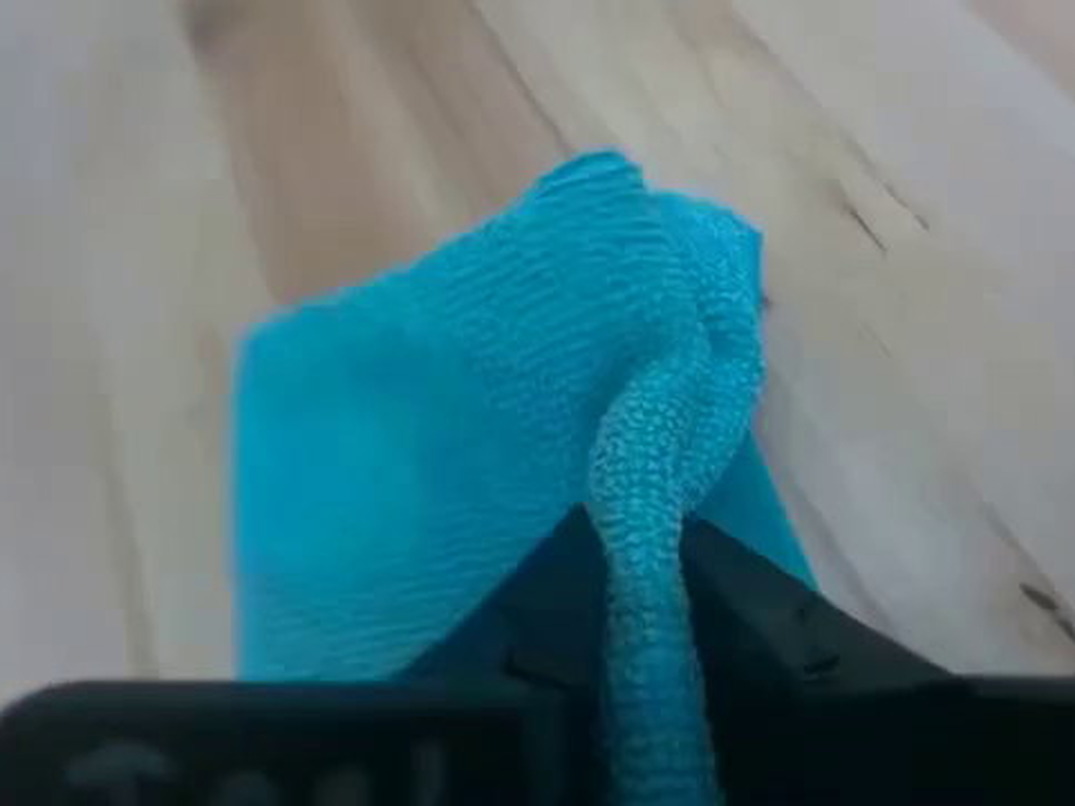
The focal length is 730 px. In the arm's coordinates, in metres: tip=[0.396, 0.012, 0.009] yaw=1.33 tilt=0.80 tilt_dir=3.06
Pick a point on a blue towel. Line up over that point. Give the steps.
Blue towel: pixel (664, 457)
Spot straight below the gripper: (626, 530)
Offset right in the image ≈ 0.007 m
Offset up in the image ≈ 0.007 m
Image right, in the arm's axes = (cos(yaw), sin(yaw)) = (cos(1.33), sin(1.33)) = (0.238, 0.971)
Image up, in the arm's axes = (-sin(yaw), cos(yaw)) = (-0.971, 0.238)
Move = offset right × image right + offset up × image up = 0.007 × (0.238, 0.971) + 0.007 × (-0.971, 0.238) = (-0.005, 0.008) m
New position = tip + move = (0.396, 0.012) + (-0.005, 0.008) = (0.391, 0.020) m
Distance to move = √((-0.005)² + 0.008²) = 0.009 m
Lined up to begin with (within 0.02 m)? 0.009 < 0.02, so yes
